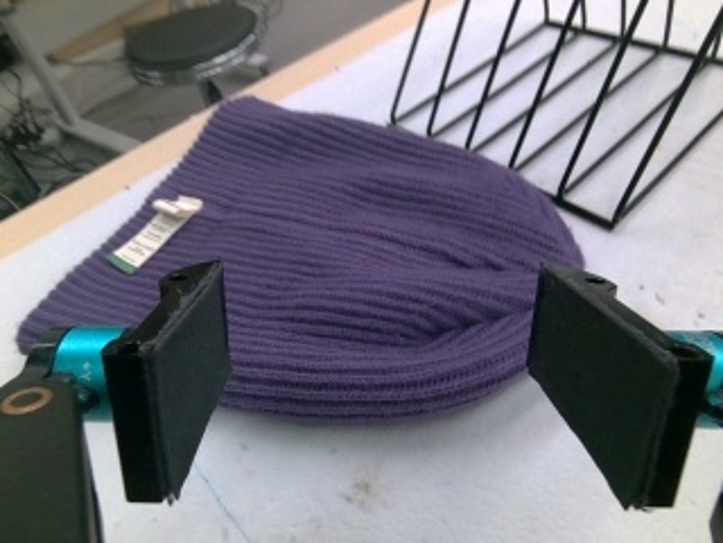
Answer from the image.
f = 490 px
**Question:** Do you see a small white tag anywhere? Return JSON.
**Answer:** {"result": true}

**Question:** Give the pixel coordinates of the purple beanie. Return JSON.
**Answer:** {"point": [351, 281]}

